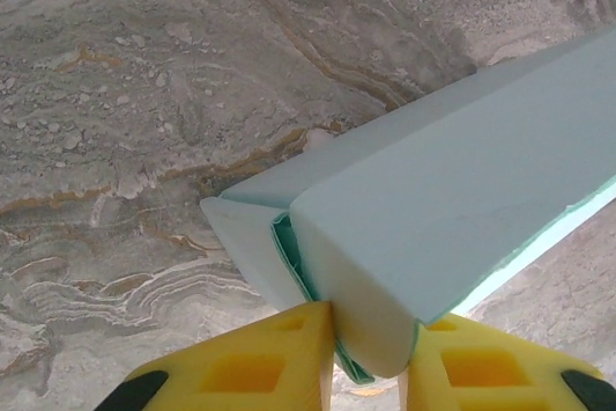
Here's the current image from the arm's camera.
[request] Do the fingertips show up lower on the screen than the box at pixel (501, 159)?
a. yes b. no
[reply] a
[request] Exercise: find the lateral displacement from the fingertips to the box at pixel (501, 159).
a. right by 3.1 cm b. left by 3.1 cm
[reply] a
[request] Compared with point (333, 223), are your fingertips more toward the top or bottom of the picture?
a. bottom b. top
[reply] a
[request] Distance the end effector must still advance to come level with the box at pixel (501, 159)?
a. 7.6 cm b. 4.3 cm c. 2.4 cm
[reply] c
